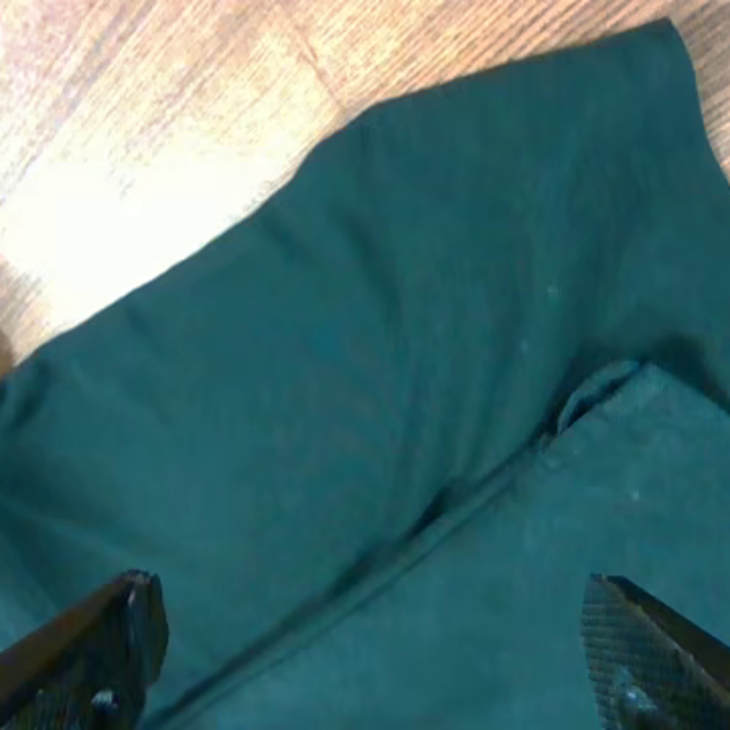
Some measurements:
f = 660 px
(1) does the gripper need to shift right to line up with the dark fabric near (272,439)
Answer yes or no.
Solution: No.
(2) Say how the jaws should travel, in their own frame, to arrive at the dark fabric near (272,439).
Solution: Left 4.5 cm, down 7.8 cm, forward 17.6 cm.
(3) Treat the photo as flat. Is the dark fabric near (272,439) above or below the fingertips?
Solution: Above.
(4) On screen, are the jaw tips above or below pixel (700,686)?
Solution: Above.
